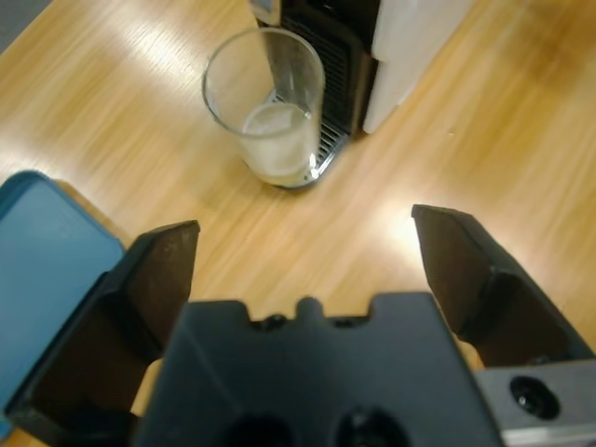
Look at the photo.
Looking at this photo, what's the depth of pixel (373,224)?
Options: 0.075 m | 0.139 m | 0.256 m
0.256 m
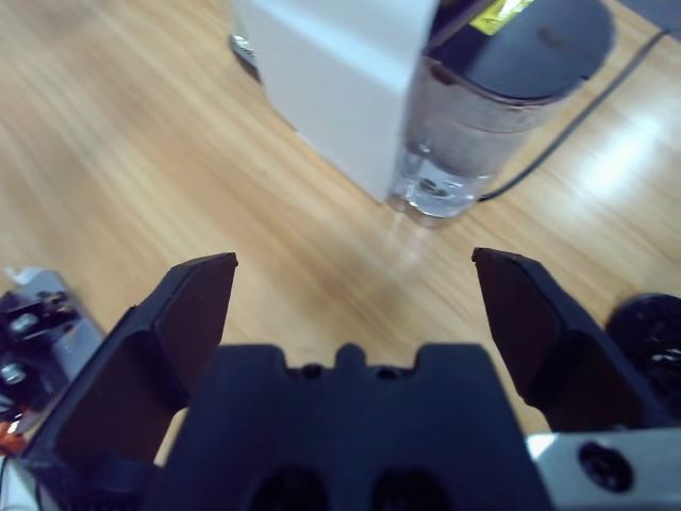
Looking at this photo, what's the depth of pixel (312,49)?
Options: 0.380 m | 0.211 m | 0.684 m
0.211 m
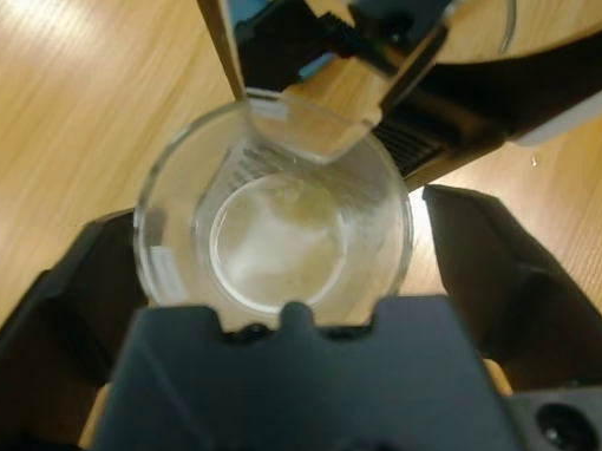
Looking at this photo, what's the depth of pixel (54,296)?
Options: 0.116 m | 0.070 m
0.070 m
